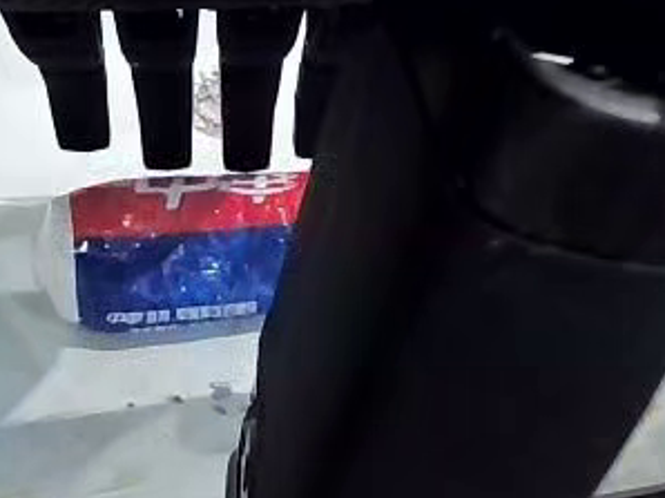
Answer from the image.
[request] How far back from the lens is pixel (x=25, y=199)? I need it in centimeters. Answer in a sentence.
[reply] The estimated depth of pixel (x=25, y=199) from the camera is 20.6cm.
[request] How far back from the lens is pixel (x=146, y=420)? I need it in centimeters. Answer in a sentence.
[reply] The estimated depth of pixel (x=146, y=420) from the camera is 18.2cm.
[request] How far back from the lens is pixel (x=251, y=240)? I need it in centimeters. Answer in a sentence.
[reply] The estimated depth of pixel (x=251, y=240) from the camera is 17.6cm.
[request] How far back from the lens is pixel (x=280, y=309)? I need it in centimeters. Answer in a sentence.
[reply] The estimated depth of pixel (x=280, y=309) from the camera is 6.6cm.
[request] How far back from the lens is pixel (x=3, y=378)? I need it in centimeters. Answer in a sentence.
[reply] The estimated depth of pixel (x=3, y=378) from the camera is 16.8cm.
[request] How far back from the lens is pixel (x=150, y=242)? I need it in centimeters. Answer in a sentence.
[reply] The estimated depth of pixel (x=150, y=242) from the camera is 16.6cm.
